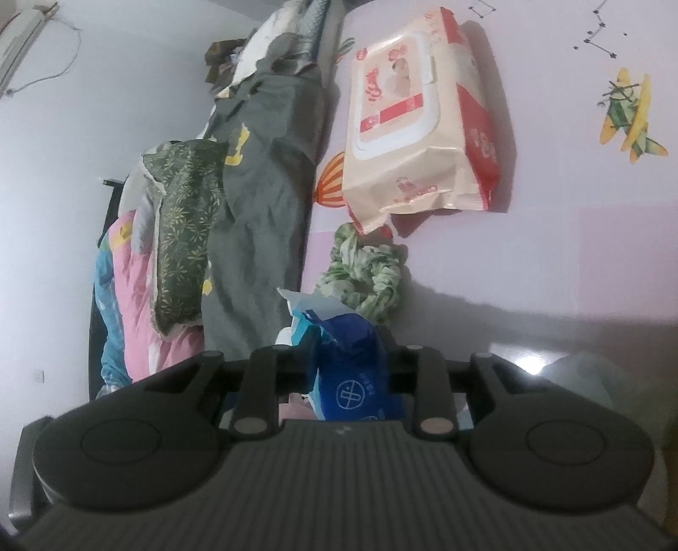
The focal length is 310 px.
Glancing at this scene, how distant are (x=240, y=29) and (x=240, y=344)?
249.4 centimetres

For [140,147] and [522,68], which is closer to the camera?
[522,68]

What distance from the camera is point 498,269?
7.35 inches

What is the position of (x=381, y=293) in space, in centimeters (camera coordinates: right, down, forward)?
(2.8, 2.6, 23.2)

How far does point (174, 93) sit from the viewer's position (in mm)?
2016

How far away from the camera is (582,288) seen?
141 mm

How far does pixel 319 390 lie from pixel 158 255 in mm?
484

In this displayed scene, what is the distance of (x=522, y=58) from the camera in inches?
7.18

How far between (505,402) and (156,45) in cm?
298.2

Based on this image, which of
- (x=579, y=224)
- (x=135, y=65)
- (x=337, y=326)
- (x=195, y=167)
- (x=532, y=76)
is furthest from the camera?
(x=135, y=65)

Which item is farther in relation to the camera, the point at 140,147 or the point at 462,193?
the point at 140,147

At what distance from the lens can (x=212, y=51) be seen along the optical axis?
2009mm

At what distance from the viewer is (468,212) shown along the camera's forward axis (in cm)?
21.1

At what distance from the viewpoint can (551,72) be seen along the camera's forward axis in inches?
6.41

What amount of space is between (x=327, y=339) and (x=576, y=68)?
23.9 centimetres

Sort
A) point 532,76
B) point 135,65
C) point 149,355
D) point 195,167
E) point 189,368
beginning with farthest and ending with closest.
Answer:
point 135,65 > point 195,167 > point 149,355 > point 532,76 > point 189,368

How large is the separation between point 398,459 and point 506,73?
0.260 metres

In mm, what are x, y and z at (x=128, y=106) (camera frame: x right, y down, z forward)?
(-1633, -1154, 1781)

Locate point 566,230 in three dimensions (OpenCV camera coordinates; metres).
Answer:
(0.131, -0.017, 0.153)

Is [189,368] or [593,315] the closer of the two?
[189,368]

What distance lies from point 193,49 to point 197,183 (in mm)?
2434

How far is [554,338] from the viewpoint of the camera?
149 mm

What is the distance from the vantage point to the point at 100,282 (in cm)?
93.3
